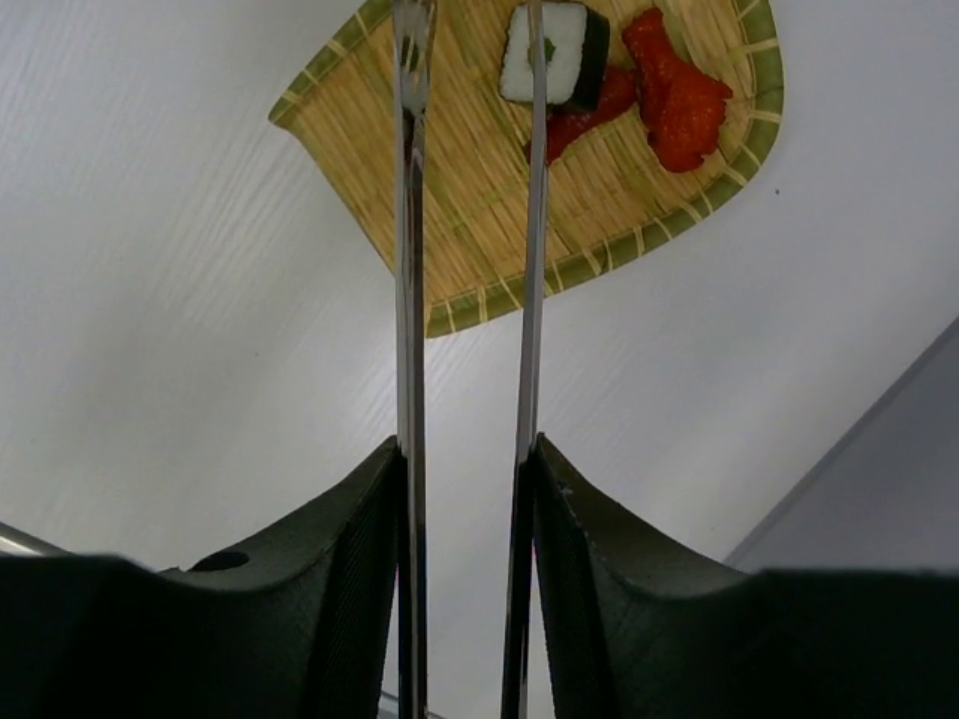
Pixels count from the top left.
If you want to line up with the yellow woven tray seen at (495, 195), is it a left or a right move? Answer: right
What is the forward (approach-axis) distance from the jaw tips to the yellow woven tray seen at (495, 195) (centimetres)? Answer: 17.0 cm
